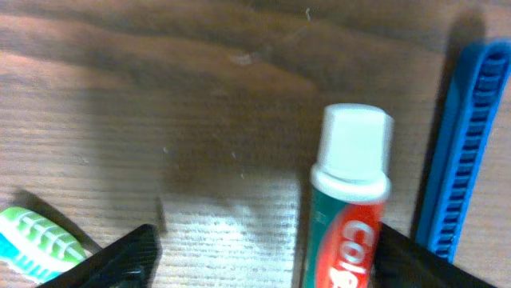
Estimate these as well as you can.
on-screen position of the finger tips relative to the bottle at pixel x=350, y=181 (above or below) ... below
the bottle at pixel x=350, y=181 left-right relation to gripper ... right
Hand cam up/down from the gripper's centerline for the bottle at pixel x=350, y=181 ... up
